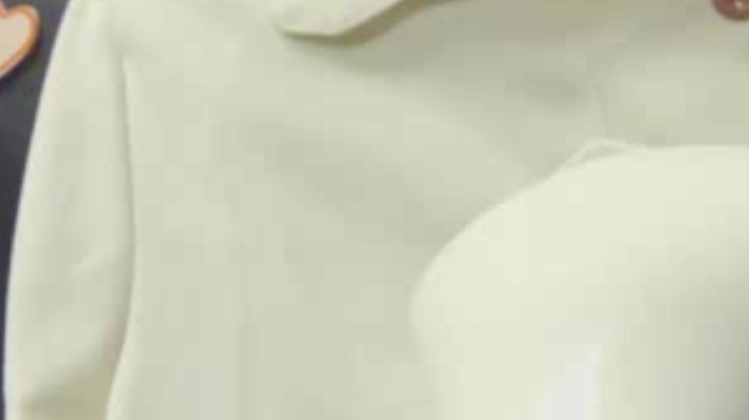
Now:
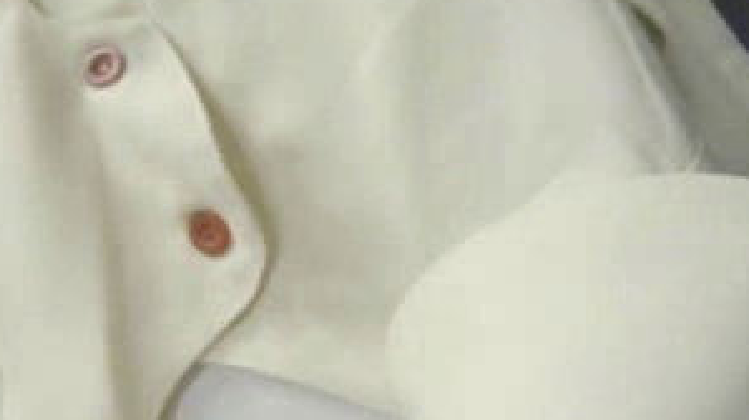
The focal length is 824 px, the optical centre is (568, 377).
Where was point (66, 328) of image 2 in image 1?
out of view
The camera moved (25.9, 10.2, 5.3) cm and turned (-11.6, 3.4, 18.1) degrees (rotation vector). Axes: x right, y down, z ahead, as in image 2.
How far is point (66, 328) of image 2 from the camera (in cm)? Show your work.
In image 1: out of view, so can't triangulate
Depth by eye ≈ 21.3 cm
